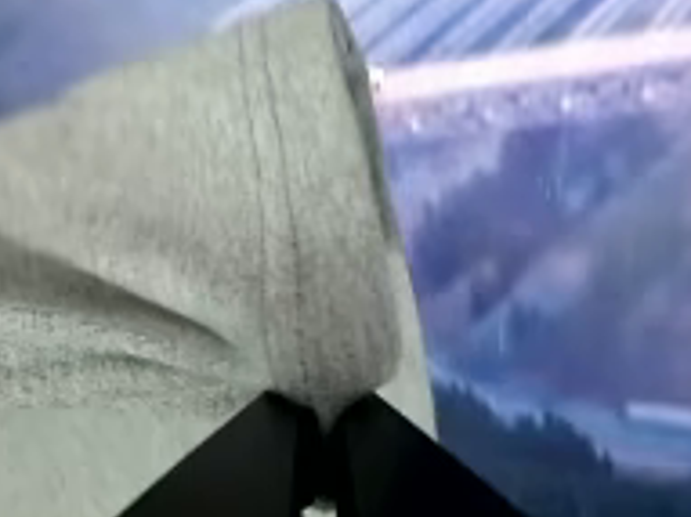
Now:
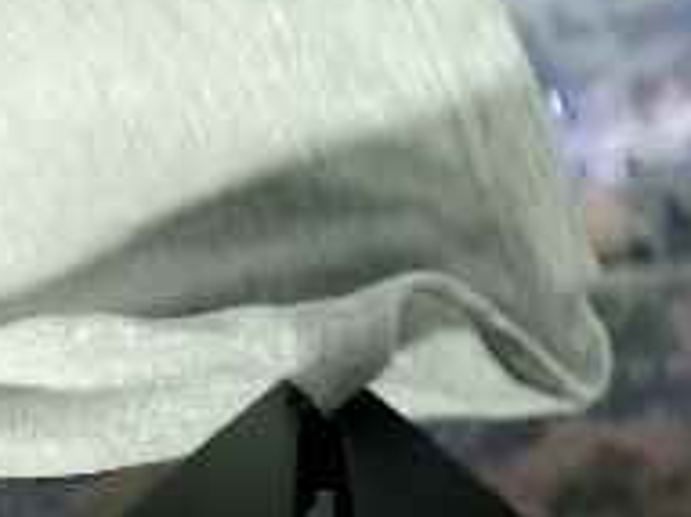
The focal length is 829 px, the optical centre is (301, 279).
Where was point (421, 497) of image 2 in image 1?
on the gripper
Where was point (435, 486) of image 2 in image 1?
on the gripper
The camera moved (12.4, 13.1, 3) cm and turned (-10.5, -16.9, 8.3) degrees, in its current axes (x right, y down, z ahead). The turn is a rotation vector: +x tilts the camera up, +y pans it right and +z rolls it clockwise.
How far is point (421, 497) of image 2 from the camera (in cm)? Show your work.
Match in image 1: it moves with the camera, so can't triangulate
Depth ≈ 13.5 cm
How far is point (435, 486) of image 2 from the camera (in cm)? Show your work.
Match in image 1: it moves with the camera, so can't triangulate
Depth ≈ 13.9 cm
